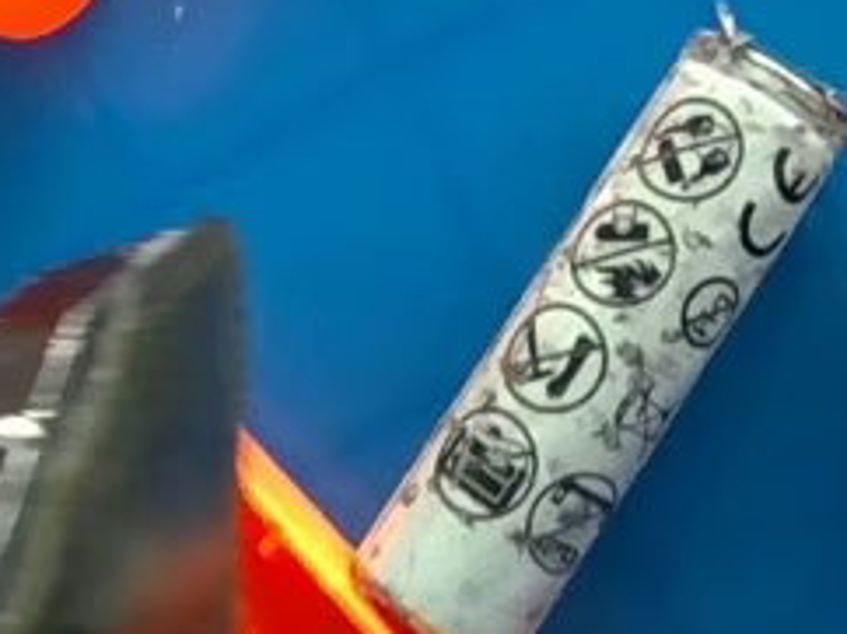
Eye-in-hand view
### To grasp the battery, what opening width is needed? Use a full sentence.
The battery has a width of 1.4 centimetres.

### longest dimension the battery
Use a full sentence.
The length of the battery is about 4.7 centimetres.

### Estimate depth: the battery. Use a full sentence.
The depth of the battery is 9.6 centimetres.

